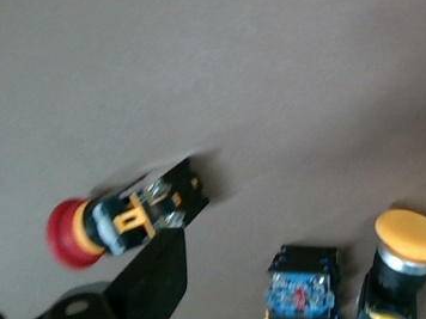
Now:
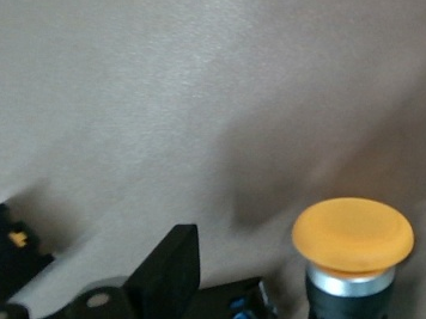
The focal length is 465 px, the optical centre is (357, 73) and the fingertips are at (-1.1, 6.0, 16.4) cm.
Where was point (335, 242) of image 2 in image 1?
[403, 237]
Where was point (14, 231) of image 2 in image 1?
[193, 177]
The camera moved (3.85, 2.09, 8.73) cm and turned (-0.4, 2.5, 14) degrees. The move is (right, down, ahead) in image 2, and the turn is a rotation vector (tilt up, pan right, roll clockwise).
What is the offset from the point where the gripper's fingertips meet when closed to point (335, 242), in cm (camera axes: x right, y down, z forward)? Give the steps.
Match in image 1: (403, 237)
Lens distortion: small
Corrected for the turn = (403, 237) rotated by (0.4, -2.5, -14) degrees = (420, 219)
Parallax in x = 420 - 335 = 85 px
Pixels from centre = 420 - 357 = 63 px
Depth = (focal length * move right - pixels from centre * move ahead) / parallax = (465 * 3.85 - 63 * 8.73) / 85 = (1790.25 - 549.99) / 85 = 1240.26 / 85 = 14.6 cm
Right of the camera = (x - centre x) * depth / focal length = (335 - 357) * 14.6 / 465 = -0.7 cm
Down from the camera = (y - centre y) * depth / focal length = (242 - 73) * 14.6 / 465 = 5.3 cm
From the fingertips = (right, down, depth) - fingertips = (-0.7, 5.3, 14.6) - (-1.1, 6.0, 16.4) = (0.4, -0.7, -1.8) cm
If I closed now, would that point be between the fingertips? yes
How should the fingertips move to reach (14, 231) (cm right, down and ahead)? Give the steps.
Match in image 1: (193, 177)
Lens distortion: small
Corrected for the turn = (193, 177) rotated by (0.4, -2.5, -14) degrees = (201, 215)
Parallax in x = 201 - 14 = 187 px
Pixels from centre = 201 - 357 = -156 px
Depth = (focal length * move right - pixels from centre * move ahead) / parallax = (465 * 3.85 - (-156) * 8.73) / 187 = (1790.25 - (-1361.88)) / 187 = 3152.13 / 187 = 16.9 cm
Right of the camera = (x - centre x) * depth / focal length = (14 - 357) * 16.9 / 465 = -12.5 cm
Down from the camera = (y - centre y) * depth / focal length = (231 - 73) * 16.9 / 465 = 5.7 cm
From the fingertips = (right, down, depth) - fingertips = (-12.5, 5.7, 16.9) - (-1.1, 6.0, 16.4) = (-11.4, -0.3, 0.5) cm
If I closed now, would that point be between the fingertips? no
